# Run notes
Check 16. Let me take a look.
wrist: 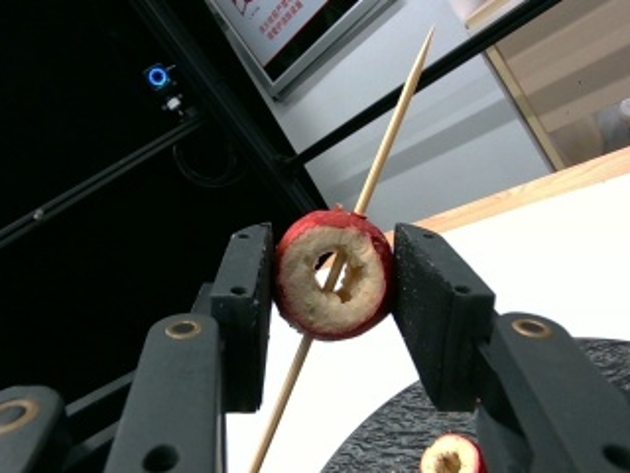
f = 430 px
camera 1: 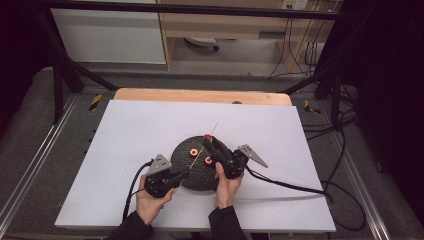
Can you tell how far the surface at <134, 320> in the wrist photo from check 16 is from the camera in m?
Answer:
1.178
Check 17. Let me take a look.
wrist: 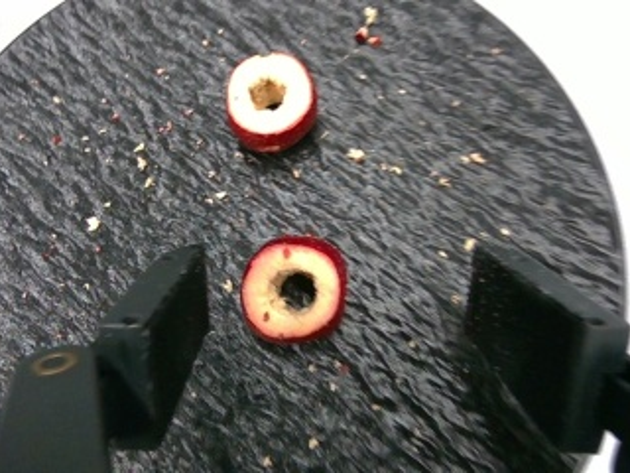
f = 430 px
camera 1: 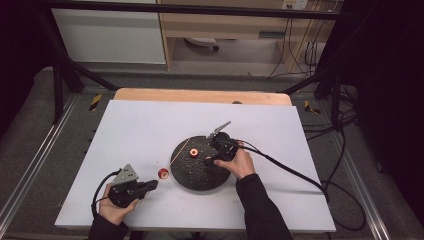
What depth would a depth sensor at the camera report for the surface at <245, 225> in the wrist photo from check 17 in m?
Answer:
0.137
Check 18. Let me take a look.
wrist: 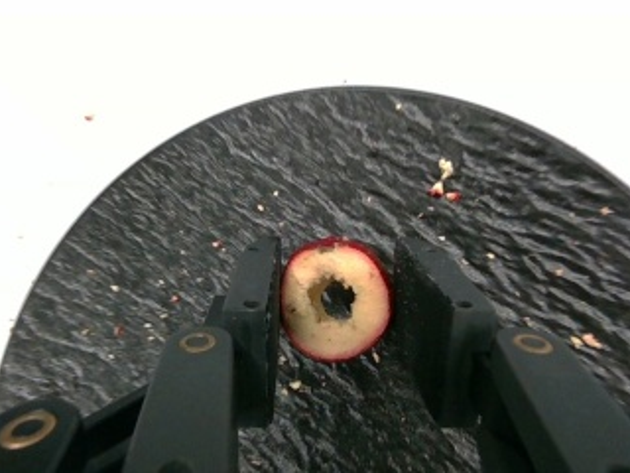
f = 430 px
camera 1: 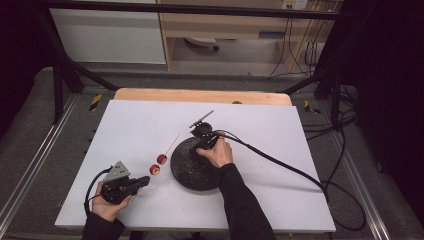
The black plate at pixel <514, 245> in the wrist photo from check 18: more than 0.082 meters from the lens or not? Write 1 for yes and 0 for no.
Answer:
1
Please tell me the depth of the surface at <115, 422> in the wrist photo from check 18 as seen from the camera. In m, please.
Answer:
0.062
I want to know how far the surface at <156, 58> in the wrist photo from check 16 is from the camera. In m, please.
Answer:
1.351
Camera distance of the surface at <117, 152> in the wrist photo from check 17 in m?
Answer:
0.142
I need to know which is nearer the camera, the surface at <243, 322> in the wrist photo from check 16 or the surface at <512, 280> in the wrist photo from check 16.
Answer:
surface at <243, 322> in the wrist photo from check 16
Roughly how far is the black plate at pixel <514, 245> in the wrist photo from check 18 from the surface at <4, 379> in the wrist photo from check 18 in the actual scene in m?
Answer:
0.160
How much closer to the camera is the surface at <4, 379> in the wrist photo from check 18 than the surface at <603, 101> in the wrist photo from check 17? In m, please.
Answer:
0.022
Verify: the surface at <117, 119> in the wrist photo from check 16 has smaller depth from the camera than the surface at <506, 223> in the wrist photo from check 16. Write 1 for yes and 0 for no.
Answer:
0
